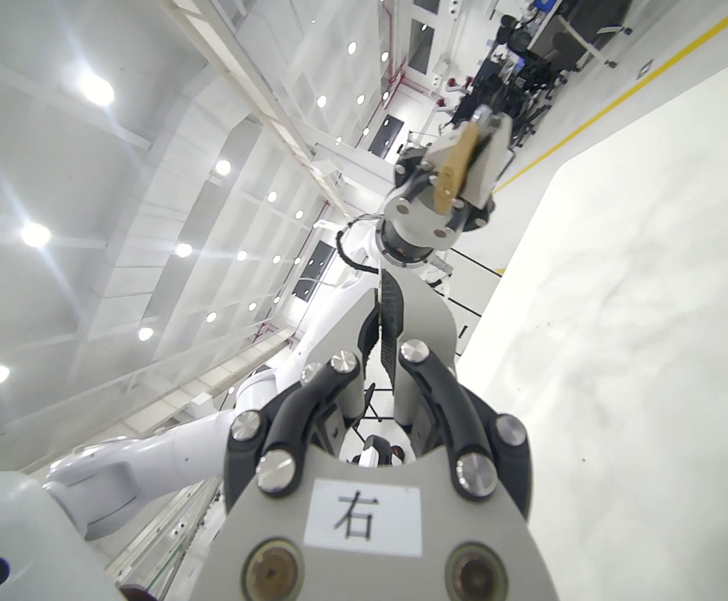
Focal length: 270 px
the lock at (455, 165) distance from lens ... 0.16 m
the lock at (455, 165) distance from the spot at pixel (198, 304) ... 5.11 m
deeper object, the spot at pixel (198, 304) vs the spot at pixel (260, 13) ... the spot at pixel (198, 304)
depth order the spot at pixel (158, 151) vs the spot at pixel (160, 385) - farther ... the spot at pixel (160, 385)
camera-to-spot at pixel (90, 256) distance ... 2.67 m
